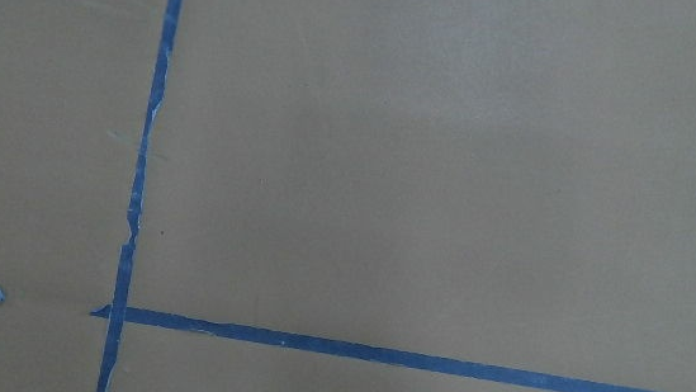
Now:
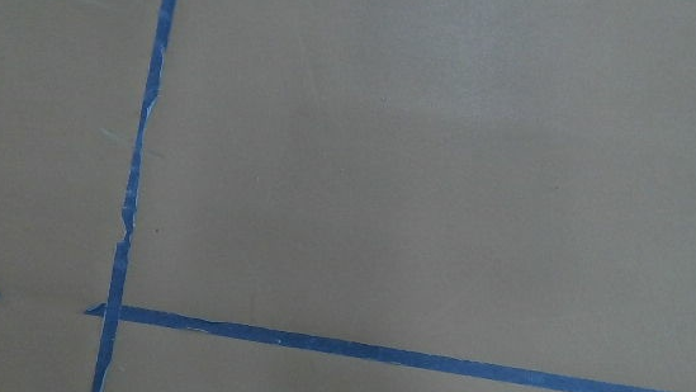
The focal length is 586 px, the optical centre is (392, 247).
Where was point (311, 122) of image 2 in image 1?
[314, 125]
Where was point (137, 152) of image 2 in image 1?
[142, 155]
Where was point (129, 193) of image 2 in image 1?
[135, 195]
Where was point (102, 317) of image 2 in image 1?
[107, 319]
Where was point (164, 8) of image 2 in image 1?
[169, 11]
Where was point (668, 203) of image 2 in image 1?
[670, 206]
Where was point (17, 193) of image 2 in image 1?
[22, 195]
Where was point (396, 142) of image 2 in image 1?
[399, 145]
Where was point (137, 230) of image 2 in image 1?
[142, 232]
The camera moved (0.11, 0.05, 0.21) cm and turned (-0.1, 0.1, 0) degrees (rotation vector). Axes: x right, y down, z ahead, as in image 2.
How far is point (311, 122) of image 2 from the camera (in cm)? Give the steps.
Same point in image 1: (314, 125)
Lens distortion: small
With the camera's turn undone = (314, 125) rotated by (0.1, -0.1, 0) degrees = (313, 124)
Parallax in x = 313 − 311 = 2 px, too small to triangulate
Estimated depth ≈ 38.8 cm
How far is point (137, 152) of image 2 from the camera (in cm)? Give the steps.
Same point in image 1: (142, 155)
Lens distortion: small
With the camera's turn undone = (142, 155) rotated by (0.1, -0.1, 0) degrees = (141, 154)
Parallax in x = 141 − 137 = 4 px, too small to triangulate
Estimated depth ≈ 39.2 cm
